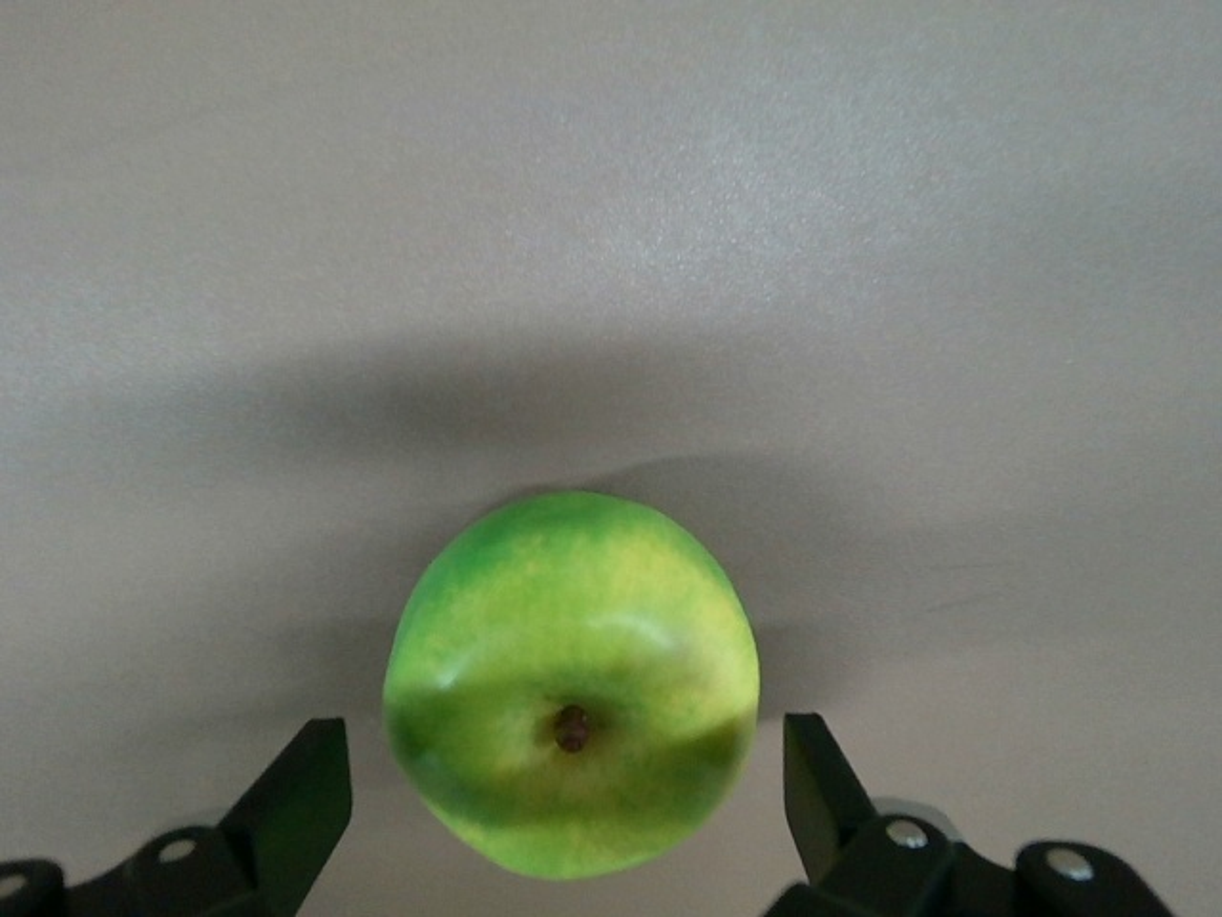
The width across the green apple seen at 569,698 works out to 8.0 centimetres.
